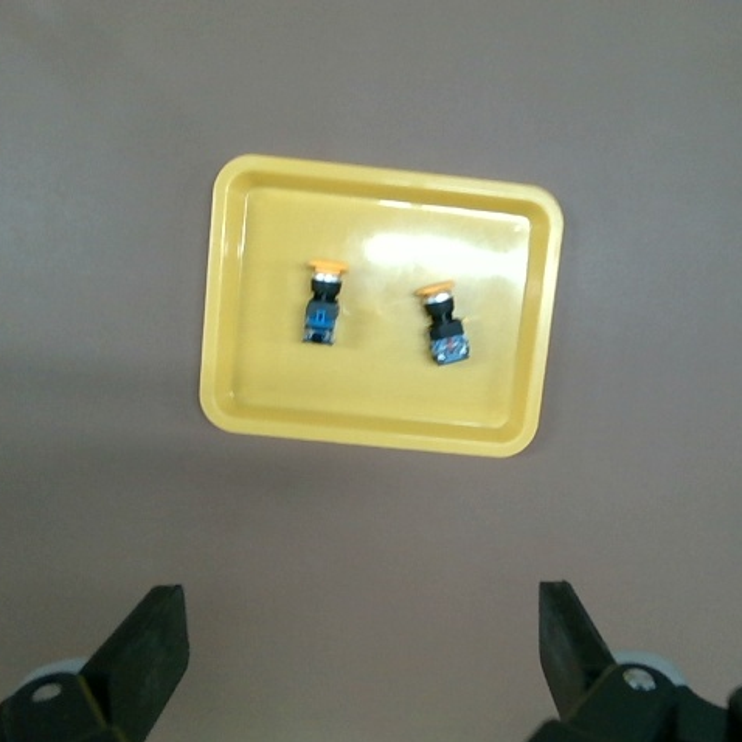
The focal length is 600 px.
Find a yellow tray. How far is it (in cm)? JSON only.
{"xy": [407, 232], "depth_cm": 59.5}
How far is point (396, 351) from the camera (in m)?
0.609
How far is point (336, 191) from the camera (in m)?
0.585
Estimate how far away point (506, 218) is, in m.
0.595
